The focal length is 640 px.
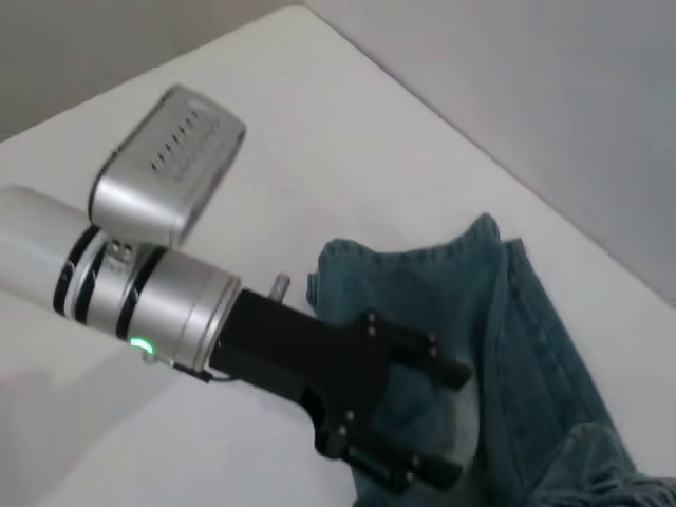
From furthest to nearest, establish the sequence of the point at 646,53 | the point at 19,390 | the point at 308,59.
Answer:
the point at 308,59
the point at 19,390
the point at 646,53

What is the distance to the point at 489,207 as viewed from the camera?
57.2 centimetres

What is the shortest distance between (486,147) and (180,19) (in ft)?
2.249

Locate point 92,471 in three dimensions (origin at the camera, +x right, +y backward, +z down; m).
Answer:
(-0.188, -0.480, 0.161)

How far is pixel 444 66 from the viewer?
1.971 ft

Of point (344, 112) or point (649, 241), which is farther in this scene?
point (344, 112)

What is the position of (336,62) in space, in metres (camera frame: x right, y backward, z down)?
(-0.010, -0.735, -0.220)

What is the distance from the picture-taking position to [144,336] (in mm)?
347

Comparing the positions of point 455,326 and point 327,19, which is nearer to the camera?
point 455,326

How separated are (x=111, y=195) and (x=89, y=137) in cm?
47.7

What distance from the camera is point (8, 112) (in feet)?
3.422

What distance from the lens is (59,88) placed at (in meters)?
1.060

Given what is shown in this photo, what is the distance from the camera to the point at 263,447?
46.9 cm

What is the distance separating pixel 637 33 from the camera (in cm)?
38.1

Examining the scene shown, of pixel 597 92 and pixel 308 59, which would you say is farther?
pixel 308 59

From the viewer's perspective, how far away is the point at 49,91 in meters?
1.053

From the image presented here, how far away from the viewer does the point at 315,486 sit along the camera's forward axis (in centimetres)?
44.6

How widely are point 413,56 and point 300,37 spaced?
0.192m

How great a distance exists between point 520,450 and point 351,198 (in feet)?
0.908

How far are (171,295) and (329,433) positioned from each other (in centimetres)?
11.1

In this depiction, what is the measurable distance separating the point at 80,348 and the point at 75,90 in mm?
673

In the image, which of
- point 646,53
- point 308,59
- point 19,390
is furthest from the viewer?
point 308,59

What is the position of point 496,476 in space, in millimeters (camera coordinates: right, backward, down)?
(100, -424, 146)
